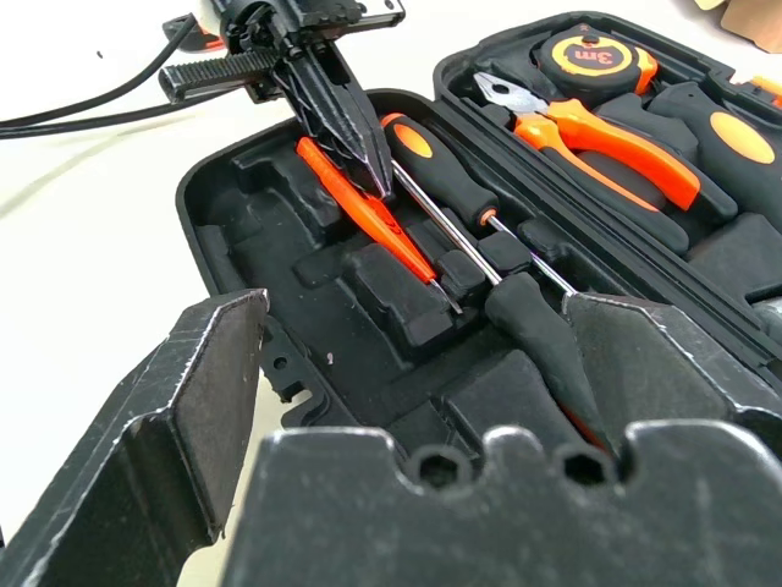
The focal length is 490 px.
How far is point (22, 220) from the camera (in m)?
0.250
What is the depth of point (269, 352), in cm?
17.0
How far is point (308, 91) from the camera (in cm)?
21.3
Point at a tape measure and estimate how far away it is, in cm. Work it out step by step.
Pixel: (595, 67)
Endpoints: (543, 46), (646, 91)
Size in pixels = √((646 - 543)² + (91 - 46)²) = 112 px
Real size ≈ 6.5 cm
Distance = focal length · real size / size in pixels = 490 · 6.5 / 112 = 28.4 cm
